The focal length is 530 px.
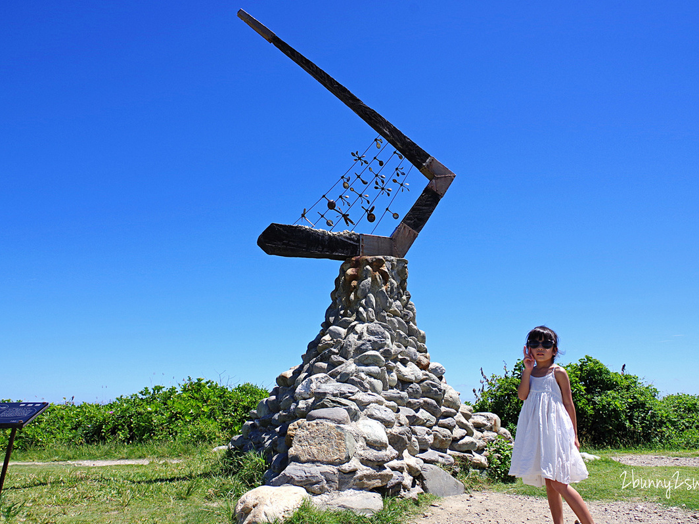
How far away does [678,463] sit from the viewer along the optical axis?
834 cm

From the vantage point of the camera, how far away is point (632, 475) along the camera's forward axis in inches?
274

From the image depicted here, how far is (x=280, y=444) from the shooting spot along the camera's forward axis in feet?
20.3

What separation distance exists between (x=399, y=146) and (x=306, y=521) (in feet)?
17.1

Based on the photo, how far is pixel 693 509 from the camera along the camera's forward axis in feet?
17.7

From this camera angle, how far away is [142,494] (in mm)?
6278

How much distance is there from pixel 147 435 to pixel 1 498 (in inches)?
199

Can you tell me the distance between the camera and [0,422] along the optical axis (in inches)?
211

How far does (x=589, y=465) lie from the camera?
7.76 metres

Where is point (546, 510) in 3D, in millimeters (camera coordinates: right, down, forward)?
(2029, 2563, 5450)

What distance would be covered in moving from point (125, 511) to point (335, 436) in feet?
7.77

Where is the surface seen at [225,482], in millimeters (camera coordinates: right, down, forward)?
(-1450, 2584, 6265)

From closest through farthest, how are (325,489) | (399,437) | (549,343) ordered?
(549,343)
(325,489)
(399,437)

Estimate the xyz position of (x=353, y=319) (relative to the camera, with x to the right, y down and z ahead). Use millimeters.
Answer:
(51, 782, 7239)

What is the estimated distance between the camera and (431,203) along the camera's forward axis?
7.91m

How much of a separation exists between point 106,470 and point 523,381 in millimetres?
6659

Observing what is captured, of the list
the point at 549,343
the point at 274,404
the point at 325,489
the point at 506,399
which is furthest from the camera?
the point at 506,399

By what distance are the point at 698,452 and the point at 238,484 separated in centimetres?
865

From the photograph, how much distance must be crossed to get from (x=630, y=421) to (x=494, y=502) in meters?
6.35

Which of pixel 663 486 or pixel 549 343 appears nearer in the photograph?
pixel 549 343

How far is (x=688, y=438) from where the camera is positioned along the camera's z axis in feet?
35.6

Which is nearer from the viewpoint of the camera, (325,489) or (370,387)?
(325,489)

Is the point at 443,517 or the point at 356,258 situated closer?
the point at 443,517
